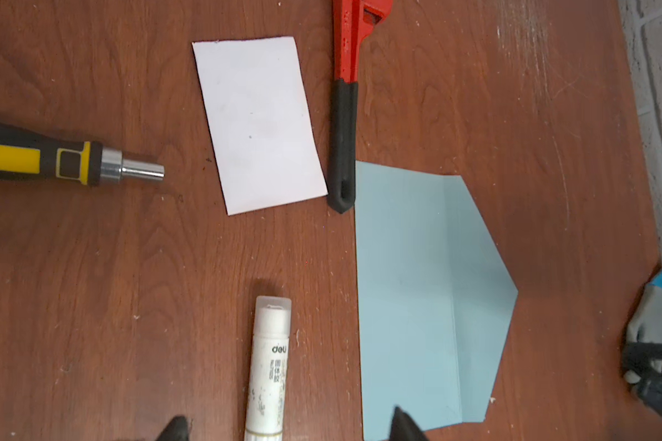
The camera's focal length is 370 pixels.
Tell me, which is farther from the gripper's fingertips: the glue stick at (266, 386) or the yellow screwdriver at (28, 153)?
yellow screwdriver
The yellow screwdriver at (28, 153) stays put; if you carried the letter at (258, 126) there, would you move it right or left across the image?
left
Seen from the camera, does the yellow screwdriver at (28, 153) have to move closer or farther to get over to the wrench at (347, 73)?
farther
